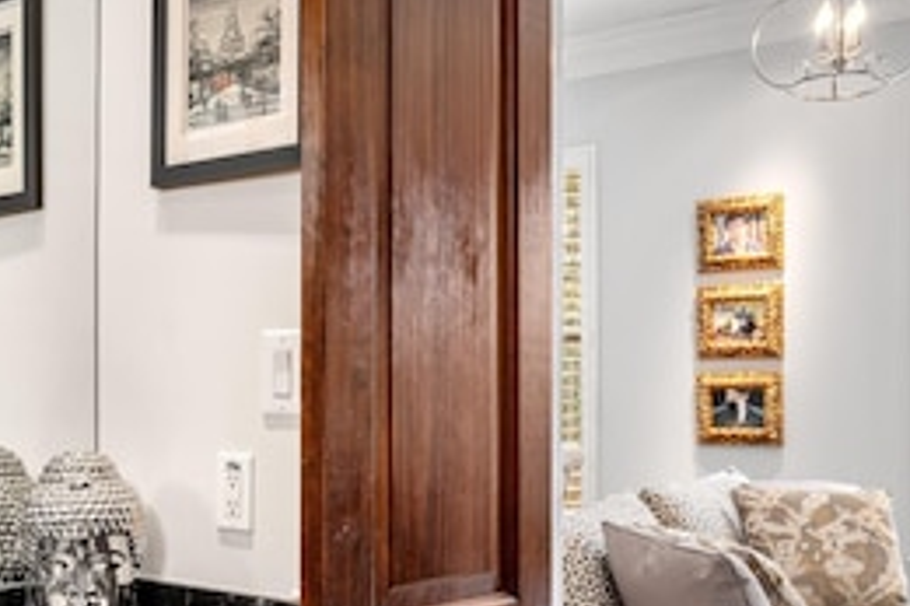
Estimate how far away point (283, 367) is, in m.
1.566
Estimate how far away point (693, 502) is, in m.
3.447
